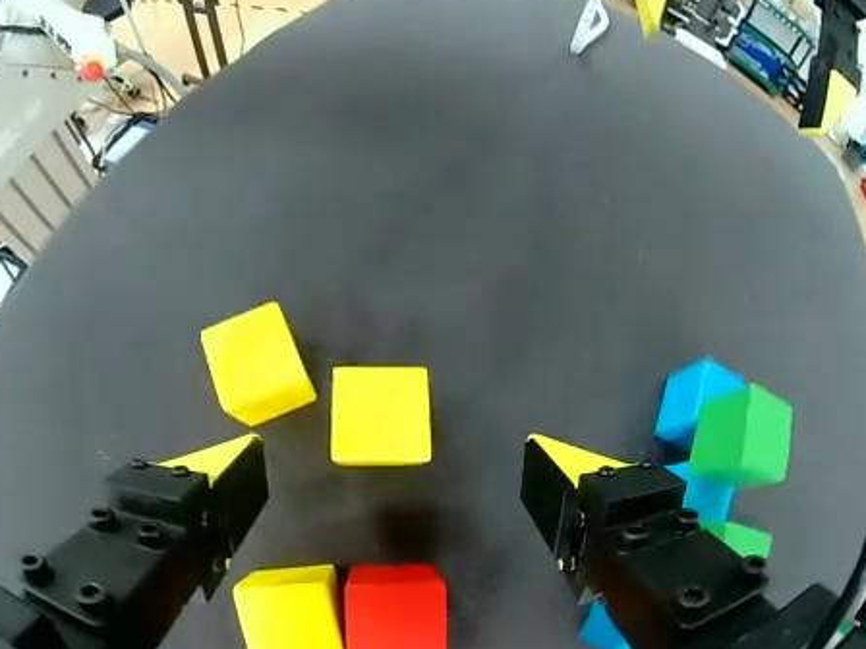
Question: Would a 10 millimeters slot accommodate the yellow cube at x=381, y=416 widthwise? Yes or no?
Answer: No

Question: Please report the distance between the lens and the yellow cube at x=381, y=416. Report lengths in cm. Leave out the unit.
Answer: 11.8

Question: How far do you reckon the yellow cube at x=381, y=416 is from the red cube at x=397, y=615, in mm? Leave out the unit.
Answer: 62

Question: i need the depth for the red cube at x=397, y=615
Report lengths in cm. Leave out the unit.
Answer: 9.0

